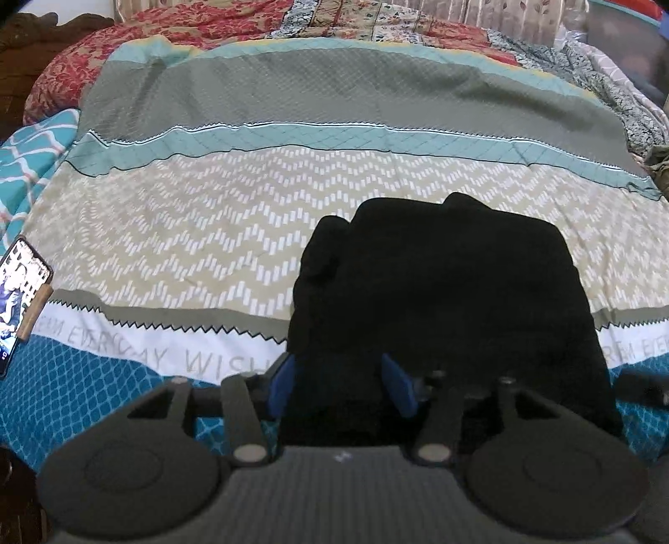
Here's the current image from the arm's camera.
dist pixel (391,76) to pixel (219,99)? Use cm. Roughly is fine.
Roughly 34 centimetres in a straight line.
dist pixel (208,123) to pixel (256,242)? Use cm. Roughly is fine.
Roughly 34 centimetres in a straight line.
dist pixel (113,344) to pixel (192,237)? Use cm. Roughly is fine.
Roughly 14 centimetres in a straight line.
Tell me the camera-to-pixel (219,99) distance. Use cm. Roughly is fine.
About 49 centimetres from the camera.
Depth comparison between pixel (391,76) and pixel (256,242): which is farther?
Pixel (391,76).
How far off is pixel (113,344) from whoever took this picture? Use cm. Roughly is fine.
The depth is 22 centimetres.
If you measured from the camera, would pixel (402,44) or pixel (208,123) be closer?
It's pixel (208,123).
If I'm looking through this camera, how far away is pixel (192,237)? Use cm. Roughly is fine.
Around 30 centimetres.
